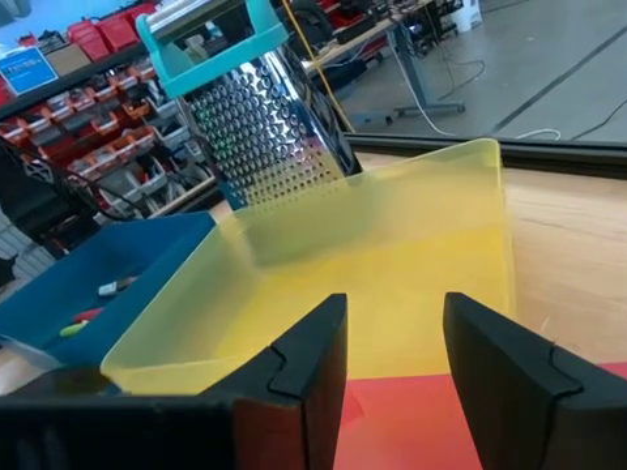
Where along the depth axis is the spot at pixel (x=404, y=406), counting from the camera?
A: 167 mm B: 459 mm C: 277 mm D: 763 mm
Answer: A
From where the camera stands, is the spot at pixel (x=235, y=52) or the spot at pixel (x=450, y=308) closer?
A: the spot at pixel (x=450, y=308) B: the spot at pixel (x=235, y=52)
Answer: A
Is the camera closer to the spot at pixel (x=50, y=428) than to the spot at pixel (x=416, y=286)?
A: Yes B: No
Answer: A
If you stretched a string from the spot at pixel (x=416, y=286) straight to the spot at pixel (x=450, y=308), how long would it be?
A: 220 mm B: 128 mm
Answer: A
